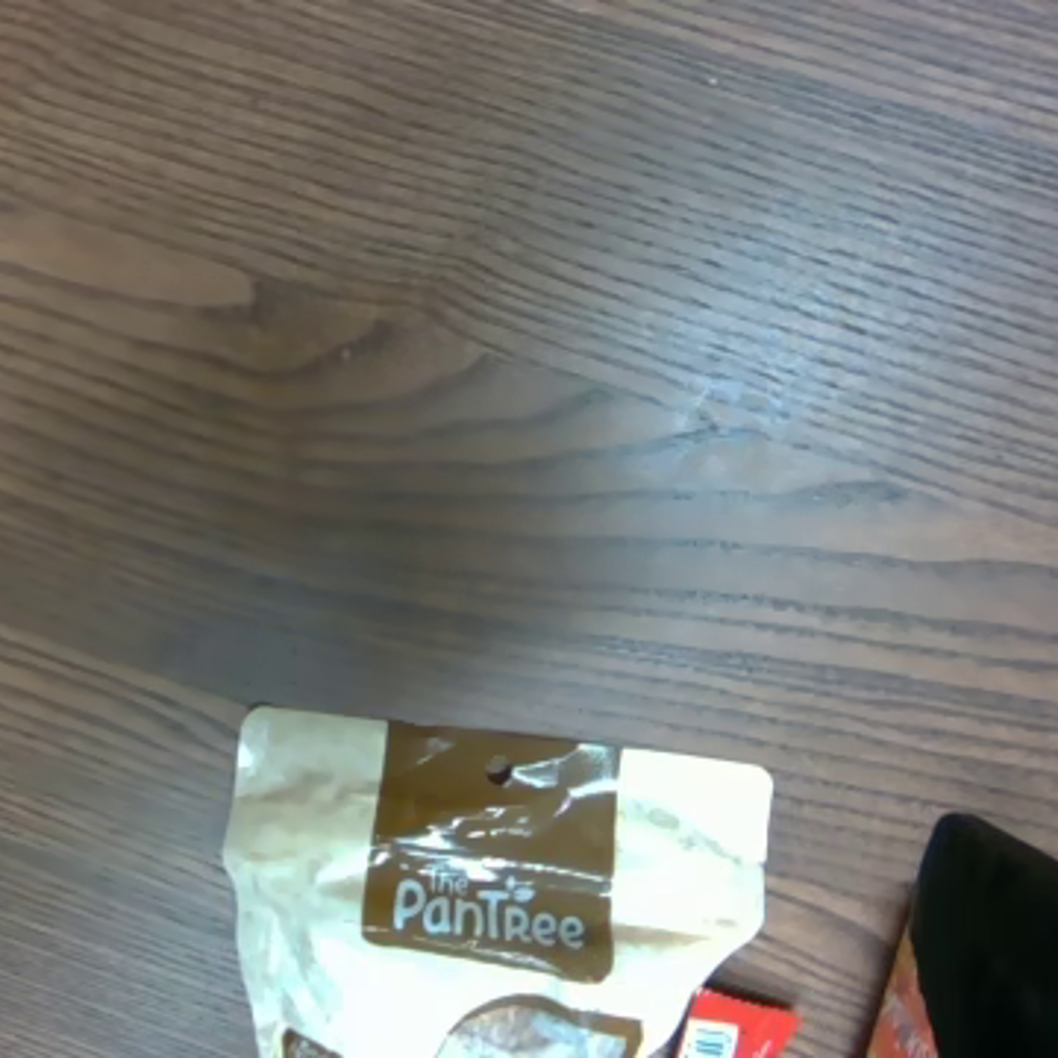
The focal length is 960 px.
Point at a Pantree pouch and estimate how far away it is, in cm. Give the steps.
Position in the image: (498, 883)
Edges: (233, 878), (753, 934)
Apparent size = sqrt((753 - 233)^2 + (934 - 878)^2) = 523 px
True size: about 15.3 cm
Distance from the camera = focal length * true size / apparent size = 960 * 15.3 / 523 = 28.1 cm
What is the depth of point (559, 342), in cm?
26.2
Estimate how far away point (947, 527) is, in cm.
26.1
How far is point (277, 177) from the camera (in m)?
0.262
